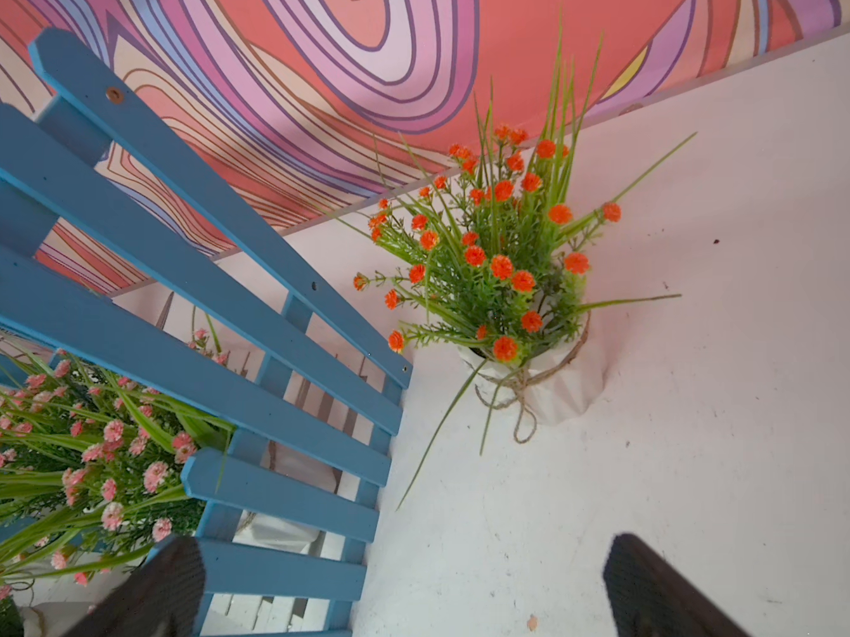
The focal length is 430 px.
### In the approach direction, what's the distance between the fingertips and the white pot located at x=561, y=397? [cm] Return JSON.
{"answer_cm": 15.6}

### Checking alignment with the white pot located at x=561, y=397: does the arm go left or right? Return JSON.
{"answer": "right"}

